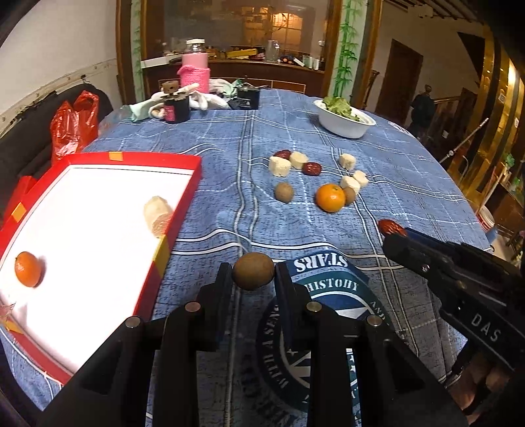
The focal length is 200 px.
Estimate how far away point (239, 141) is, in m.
0.322
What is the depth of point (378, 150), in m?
0.374
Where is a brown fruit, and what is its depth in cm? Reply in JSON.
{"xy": [310, 168], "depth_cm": 26.3}
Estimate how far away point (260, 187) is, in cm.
24.0
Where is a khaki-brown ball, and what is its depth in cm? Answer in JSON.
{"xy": [254, 269], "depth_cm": 11.6}
